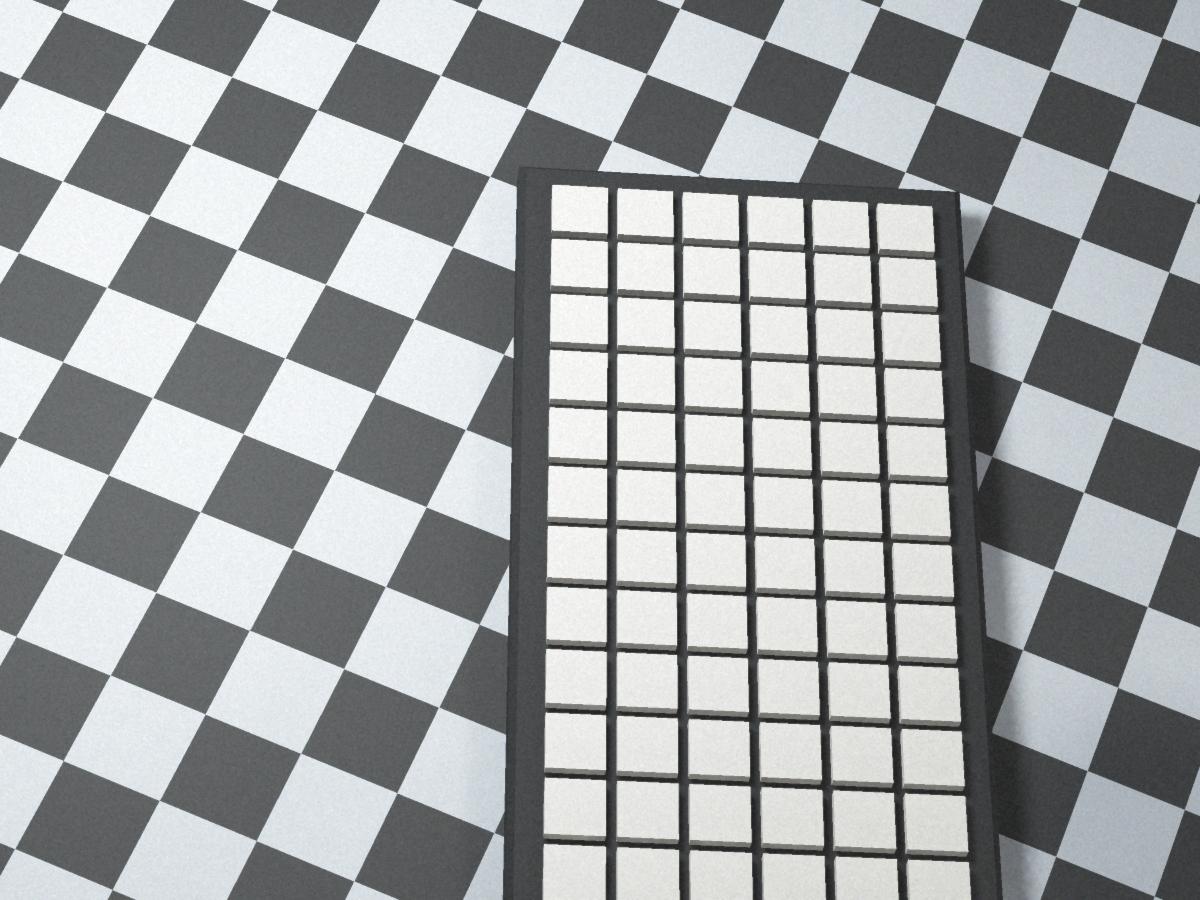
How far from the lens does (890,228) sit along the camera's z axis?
3.333 feet

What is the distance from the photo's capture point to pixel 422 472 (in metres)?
0.98

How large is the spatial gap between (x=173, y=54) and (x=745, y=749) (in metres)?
0.28

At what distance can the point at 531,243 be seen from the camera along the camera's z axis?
1.00m

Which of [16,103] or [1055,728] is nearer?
[1055,728]

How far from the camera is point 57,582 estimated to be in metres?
0.95

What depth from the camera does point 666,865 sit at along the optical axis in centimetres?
90.4

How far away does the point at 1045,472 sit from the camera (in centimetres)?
99.7

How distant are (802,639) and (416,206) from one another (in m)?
0.18

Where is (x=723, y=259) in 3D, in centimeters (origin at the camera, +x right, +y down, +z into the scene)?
(3.5, -5.5, 100.5)

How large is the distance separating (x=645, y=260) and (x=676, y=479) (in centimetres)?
7.1

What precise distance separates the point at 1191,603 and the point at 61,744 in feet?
1.03

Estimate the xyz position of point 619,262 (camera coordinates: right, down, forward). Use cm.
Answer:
(0.6, -5.4, 100.1)

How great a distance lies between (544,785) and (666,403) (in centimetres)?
12.3

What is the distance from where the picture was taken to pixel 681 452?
973mm

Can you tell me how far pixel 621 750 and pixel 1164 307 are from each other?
9.04 inches

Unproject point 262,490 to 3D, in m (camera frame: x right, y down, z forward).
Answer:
(-0.094, 0.011, 0.970)

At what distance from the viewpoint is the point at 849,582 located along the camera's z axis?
37.51 inches

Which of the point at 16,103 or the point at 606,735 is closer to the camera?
the point at 606,735

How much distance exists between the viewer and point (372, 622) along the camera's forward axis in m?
0.95
